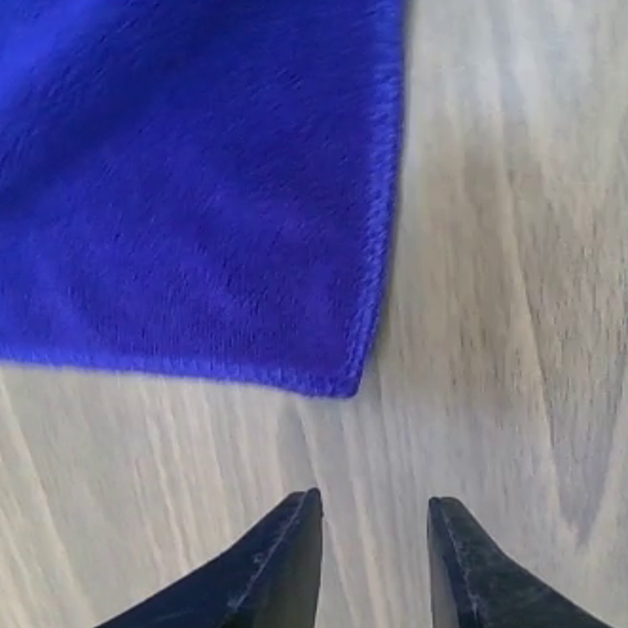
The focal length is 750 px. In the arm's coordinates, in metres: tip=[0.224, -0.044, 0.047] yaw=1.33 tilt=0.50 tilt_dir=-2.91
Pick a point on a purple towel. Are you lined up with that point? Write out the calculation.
Purple towel: pixel (103, 164)
Where the gripper would land: (413, 429)
Error right in the image ≈ -0.070 m
Error up in the image ≈ 0.061 m
Image right, in the arm's axes = (cos(yaw), sin(yaw)) = (cos(1.33), sin(1.33)) = (0.238, 0.971)
Image up, in the arm's axes = (-sin(yaw), cos(yaw)) = (-0.971, 0.238)
Move = error right · image right + error up · image up = -0.070 · (0.238, 0.971) + 0.061 · (-0.971, 0.238) = (-0.076, -0.053) m
New position = tip + move = (0.224, -0.044) + (-0.076, -0.053) = (0.148, -0.097) m
Length of the move = √((-0.076)² + (-0.053)²) = 0.093 m
Lined up (within 0.02 m)? 0.093 ≥ 0.02, so no
